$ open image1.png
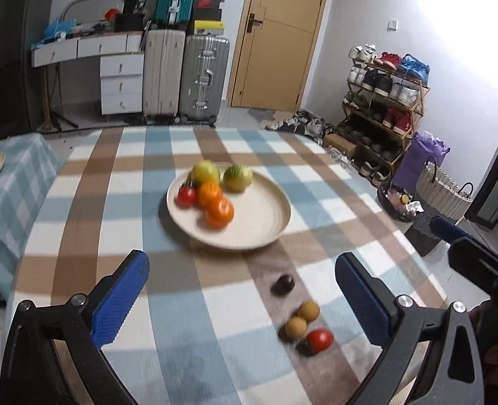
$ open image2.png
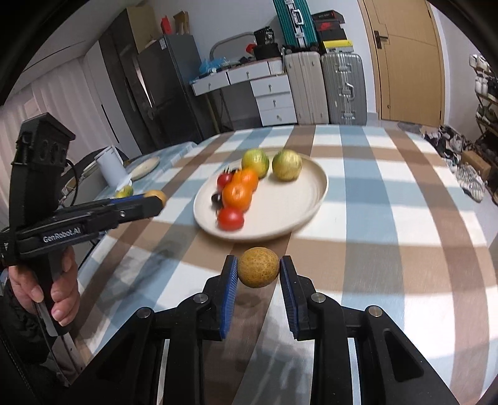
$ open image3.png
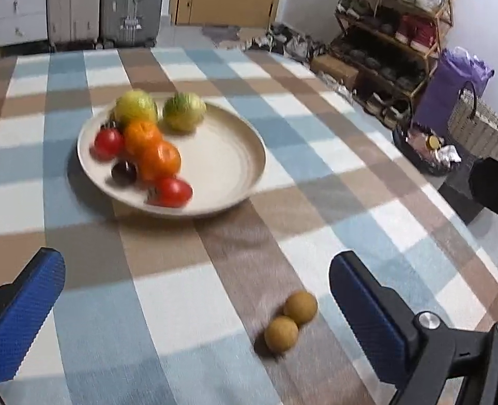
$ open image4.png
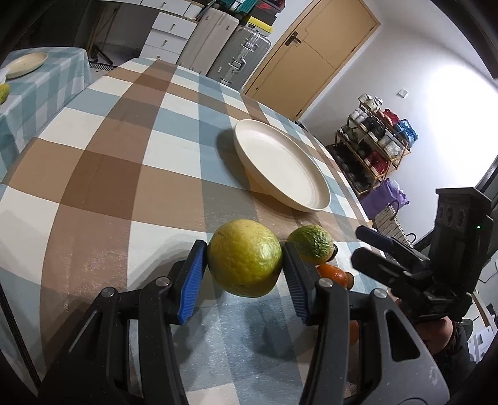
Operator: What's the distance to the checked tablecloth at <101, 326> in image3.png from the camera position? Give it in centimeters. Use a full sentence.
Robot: The checked tablecloth at <101, 326> in image3.png has a depth from the camera of 19.8 cm.
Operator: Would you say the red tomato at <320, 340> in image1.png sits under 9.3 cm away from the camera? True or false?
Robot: False
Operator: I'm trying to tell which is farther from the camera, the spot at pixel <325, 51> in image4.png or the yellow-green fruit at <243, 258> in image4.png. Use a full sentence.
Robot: Comparing the yellow-green fruit at <243, 258> in image4.png and the spot at pixel <325, 51> in image4.png, the more distant object is the spot at pixel <325, 51> in image4.png.
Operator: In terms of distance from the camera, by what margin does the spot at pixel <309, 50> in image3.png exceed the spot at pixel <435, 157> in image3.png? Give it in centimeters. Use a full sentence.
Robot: The camera's distance to the spot at pixel <309, 50> in image3.png is greater than its distance to the spot at pixel <435, 157> in image3.png by 111.7 cm.
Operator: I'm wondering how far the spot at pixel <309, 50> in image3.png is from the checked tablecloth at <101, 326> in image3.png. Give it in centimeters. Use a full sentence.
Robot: The checked tablecloth at <101, 326> in image3.png and the spot at pixel <309, 50> in image3.png are 215.3 cm apart.
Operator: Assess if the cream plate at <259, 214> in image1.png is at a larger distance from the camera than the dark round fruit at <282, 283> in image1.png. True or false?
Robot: True
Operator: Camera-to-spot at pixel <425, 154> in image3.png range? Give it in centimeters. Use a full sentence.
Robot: Measured from the camera, the spot at pixel <425, 154> in image3.png is 85.2 cm away.
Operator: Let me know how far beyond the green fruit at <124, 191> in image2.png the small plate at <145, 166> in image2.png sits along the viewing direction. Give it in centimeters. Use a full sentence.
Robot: Relative to the camera, the small plate at <145, 166> in image2.png is deeper than the green fruit at <124, 191> in image2.png by 20.4 cm.
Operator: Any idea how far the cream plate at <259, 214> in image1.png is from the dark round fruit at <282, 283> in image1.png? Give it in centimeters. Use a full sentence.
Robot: The cream plate at <259, 214> in image1.png and the dark round fruit at <282, 283> in image1.png are 14.0 cm apart.
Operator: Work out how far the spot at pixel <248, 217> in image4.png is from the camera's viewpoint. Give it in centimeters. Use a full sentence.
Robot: The depth of the spot at pixel <248, 217> in image4.png is 20.9 cm.
